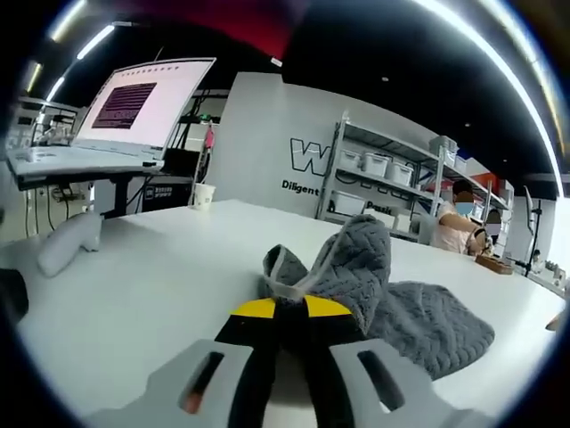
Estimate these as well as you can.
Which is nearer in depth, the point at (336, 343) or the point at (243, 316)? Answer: The point at (336, 343)
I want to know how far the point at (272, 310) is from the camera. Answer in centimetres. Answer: About 9.0 cm
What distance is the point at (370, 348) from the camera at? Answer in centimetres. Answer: About 5.3 cm
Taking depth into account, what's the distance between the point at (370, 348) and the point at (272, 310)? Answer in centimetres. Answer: About 5.4 cm
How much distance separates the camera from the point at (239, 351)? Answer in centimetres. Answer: About 5.5 cm
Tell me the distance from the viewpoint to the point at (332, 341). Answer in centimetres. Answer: About 6.2 cm
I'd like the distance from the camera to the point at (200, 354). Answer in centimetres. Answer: About 5.0 cm
